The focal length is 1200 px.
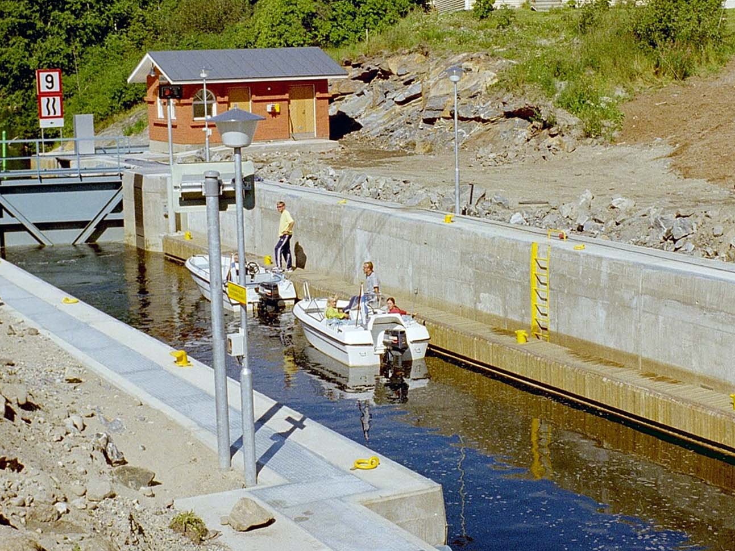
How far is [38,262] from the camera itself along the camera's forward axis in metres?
36.9

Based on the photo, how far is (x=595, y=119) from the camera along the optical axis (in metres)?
39.0

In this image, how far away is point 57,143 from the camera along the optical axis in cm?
6296

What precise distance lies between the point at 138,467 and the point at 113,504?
5.58ft

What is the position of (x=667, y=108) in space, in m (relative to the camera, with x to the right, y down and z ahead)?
(9.79, -5.47, 39.20)

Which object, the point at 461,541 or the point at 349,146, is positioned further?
the point at 349,146

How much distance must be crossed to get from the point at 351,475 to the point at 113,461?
2.61 m

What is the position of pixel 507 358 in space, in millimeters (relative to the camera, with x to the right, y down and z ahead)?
(2563, 1526, 22016)

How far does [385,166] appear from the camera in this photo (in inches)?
1585

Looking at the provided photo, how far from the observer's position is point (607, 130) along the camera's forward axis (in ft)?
126

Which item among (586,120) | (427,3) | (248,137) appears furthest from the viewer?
(427,3)

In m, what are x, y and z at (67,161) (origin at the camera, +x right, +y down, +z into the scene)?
(-11.96, -4.57, 48.21)

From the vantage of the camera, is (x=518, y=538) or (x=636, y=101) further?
(x=636, y=101)

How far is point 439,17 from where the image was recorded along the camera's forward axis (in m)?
56.8

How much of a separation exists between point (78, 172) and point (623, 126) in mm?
17942

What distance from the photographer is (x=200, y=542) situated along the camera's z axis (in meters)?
11.2

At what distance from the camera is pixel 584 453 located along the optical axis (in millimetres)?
17991

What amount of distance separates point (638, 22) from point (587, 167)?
1163cm

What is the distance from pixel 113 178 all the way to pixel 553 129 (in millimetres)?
14831

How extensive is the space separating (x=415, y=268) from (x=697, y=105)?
16164 millimetres

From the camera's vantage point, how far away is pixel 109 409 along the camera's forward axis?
50.7 feet

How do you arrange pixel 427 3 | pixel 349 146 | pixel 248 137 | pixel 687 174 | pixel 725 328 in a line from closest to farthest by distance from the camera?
pixel 248 137 < pixel 725 328 < pixel 687 174 < pixel 349 146 < pixel 427 3

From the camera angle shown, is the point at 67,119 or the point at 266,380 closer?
the point at 266,380
